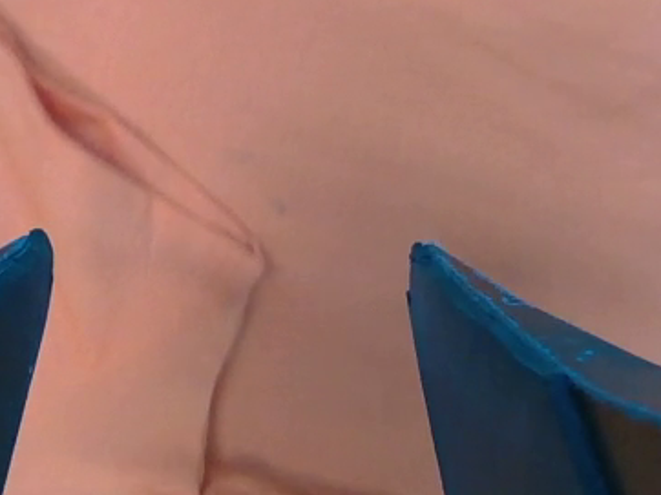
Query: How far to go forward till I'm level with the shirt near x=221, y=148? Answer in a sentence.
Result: The along-axis distance from the fingertips to the shirt near x=221, y=148 works out to 0.080 meters.
